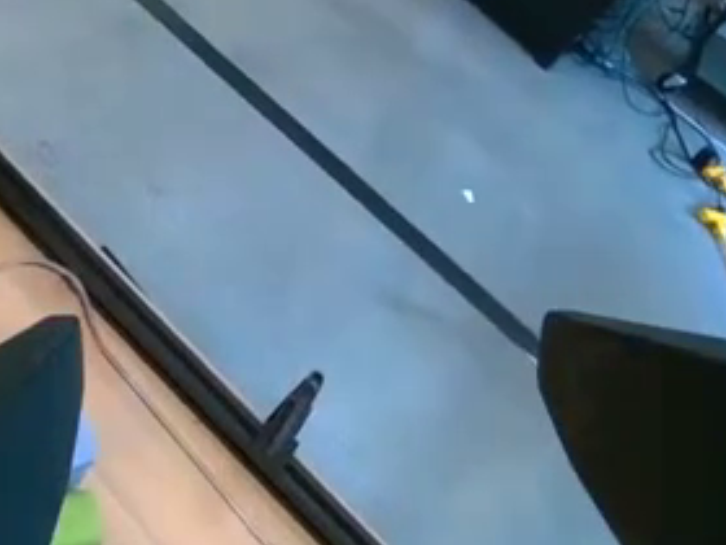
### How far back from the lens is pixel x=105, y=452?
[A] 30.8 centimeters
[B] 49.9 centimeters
B

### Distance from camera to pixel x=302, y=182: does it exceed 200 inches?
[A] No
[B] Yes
A

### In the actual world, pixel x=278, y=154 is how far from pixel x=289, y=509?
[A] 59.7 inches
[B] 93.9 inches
A

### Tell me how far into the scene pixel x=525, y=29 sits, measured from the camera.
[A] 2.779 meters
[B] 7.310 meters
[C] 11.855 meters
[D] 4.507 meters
A

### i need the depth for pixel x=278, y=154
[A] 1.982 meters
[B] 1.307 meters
A

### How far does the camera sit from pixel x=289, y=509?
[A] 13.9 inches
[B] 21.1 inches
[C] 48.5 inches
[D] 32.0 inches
B

